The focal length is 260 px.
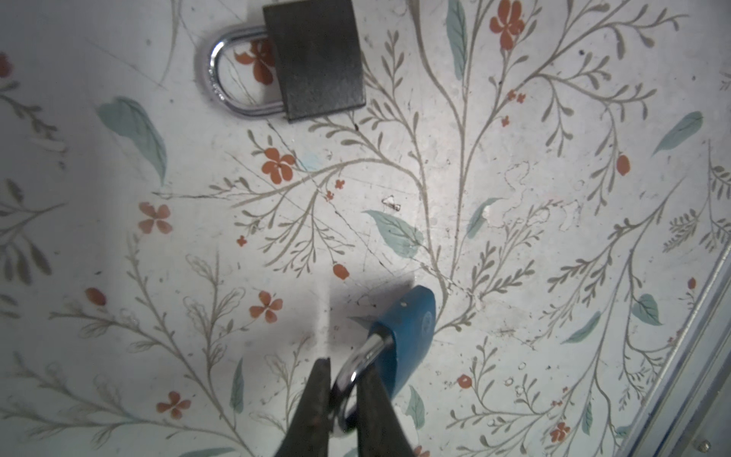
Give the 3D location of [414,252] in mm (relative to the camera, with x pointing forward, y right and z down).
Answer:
(120, 33, 12)

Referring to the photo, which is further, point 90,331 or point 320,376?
point 90,331

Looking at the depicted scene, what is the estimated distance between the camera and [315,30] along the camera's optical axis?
82 mm

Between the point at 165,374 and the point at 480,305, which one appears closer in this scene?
the point at 165,374

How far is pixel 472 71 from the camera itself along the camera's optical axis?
0.338 ft

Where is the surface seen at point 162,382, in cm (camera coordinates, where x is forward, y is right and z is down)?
(11.5, -8.1, 6.6)

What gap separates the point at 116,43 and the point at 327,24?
0.222 ft

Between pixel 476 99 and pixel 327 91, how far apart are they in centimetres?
6.4

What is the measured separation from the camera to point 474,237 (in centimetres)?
12.3

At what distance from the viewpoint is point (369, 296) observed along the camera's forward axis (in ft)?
0.40

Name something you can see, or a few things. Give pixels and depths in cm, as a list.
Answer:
- blue padlock (407,336): 9.9 cm
- black padlock (316,59): 8.4 cm

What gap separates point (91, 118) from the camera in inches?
3.37

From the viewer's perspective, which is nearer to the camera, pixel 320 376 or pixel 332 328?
pixel 320 376

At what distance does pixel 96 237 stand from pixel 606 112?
0.22 metres

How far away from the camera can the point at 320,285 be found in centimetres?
11.5

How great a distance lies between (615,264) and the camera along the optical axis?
144 mm

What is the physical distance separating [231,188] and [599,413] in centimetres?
27.1

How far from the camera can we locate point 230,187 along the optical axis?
98 mm
